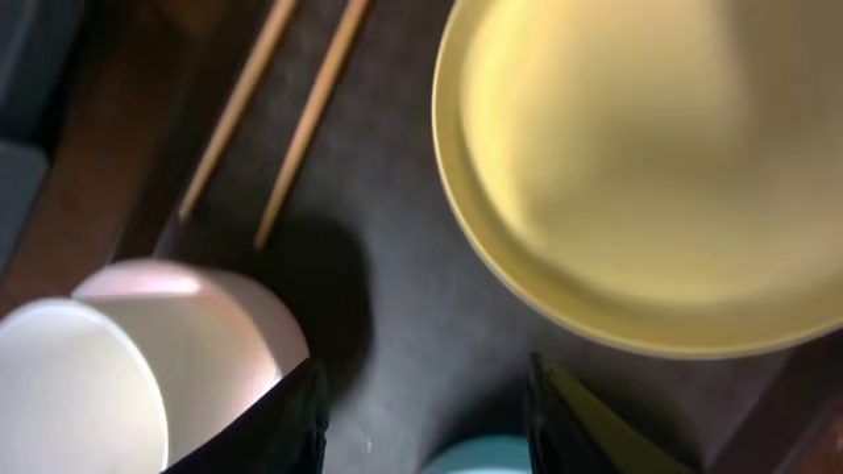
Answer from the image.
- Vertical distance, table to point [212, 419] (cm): 7.6
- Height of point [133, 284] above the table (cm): 5.6
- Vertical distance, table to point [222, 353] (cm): 6.6
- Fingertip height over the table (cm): 9.8
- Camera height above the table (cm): 18.8
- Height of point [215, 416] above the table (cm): 7.5
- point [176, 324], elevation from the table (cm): 7.2
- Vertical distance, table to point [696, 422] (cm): 0.0
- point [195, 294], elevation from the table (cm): 5.5
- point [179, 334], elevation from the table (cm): 7.4
